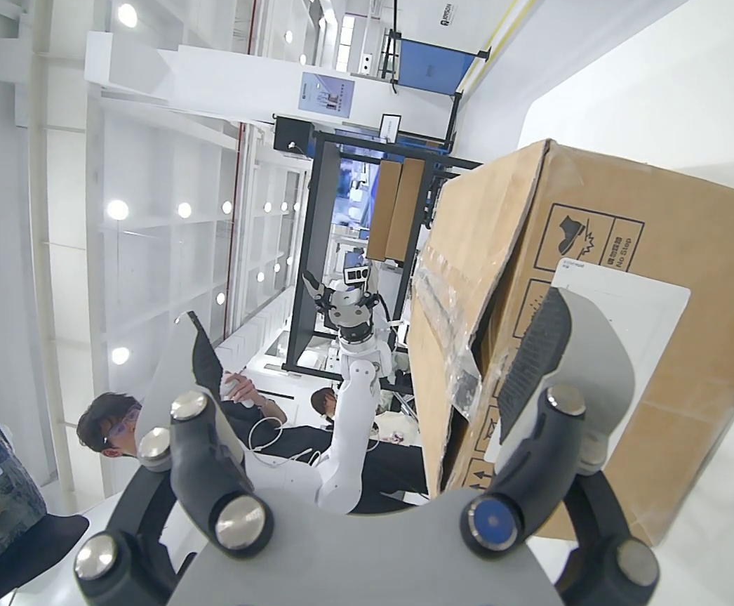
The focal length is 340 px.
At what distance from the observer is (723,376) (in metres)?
0.181

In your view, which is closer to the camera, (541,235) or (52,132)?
(541,235)

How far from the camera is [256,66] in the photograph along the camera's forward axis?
12.660 ft

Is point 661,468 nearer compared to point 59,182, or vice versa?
point 661,468

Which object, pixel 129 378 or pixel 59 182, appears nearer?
pixel 59 182

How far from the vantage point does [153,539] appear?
0.232 feet

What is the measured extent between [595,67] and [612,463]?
462 millimetres

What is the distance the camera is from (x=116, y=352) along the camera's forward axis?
14.167 ft

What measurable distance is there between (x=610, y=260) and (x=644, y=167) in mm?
48

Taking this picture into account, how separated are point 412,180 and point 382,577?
1036 millimetres

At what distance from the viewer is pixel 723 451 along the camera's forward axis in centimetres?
19.5

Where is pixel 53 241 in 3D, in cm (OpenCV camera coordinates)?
(-326.2, -62.0, 351.4)

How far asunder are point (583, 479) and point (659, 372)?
158mm

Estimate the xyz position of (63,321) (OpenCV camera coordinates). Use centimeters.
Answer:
(-329.6, 21.6, 375.4)

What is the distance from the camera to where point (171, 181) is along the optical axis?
15.243 feet

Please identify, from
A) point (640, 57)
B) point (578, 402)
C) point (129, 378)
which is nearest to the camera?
point (578, 402)

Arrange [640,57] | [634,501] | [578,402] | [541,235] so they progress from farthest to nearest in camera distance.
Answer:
[640,57] > [634,501] > [541,235] > [578,402]

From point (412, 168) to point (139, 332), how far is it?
4834mm

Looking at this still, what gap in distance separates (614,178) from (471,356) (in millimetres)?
121

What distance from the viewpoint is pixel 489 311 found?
0.202 metres

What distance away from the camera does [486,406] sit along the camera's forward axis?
197mm

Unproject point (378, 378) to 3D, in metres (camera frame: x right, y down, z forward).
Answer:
(0.022, 0.157, 0.701)

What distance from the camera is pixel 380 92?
13.657 ft
